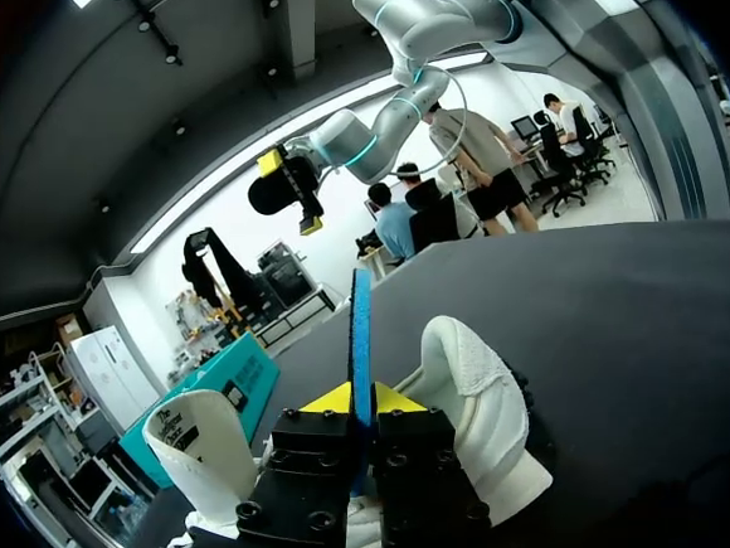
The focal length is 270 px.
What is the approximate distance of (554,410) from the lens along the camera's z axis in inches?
5.42

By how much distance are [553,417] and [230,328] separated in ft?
9.407

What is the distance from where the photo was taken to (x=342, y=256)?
10.340ft

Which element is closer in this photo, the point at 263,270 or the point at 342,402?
the point at 342,402

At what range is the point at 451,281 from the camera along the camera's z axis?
52.2 cm

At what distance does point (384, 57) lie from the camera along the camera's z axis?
2810 mm

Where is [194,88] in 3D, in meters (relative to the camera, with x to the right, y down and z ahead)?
(-1.896, -2.091, 1.966)

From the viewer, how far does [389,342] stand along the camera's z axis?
445 mm

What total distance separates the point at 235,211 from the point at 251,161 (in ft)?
2.138

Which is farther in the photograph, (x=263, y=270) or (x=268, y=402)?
(x=263, y=270)

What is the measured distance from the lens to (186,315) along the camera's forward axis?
2931mm

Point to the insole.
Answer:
(363,339)

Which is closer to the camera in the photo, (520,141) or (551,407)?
(551,407)

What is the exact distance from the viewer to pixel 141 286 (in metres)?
2.811

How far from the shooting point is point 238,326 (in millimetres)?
2496

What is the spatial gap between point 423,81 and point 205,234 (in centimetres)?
224.2

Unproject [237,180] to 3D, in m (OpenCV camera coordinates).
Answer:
(-1.626, -1.200, 2.976)

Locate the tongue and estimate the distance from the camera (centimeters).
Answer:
[204, 446], 10.4 centimeters

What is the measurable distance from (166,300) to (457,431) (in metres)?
3.929
